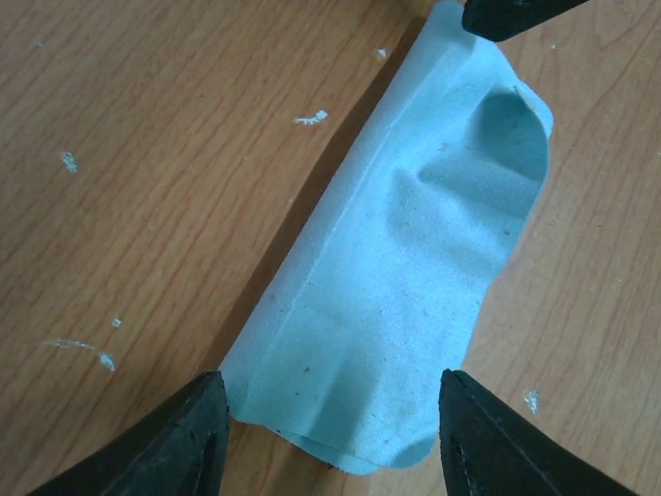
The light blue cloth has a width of 6.0 cm.
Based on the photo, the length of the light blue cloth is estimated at 13.6 cm.
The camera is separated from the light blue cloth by 11.5 cm.
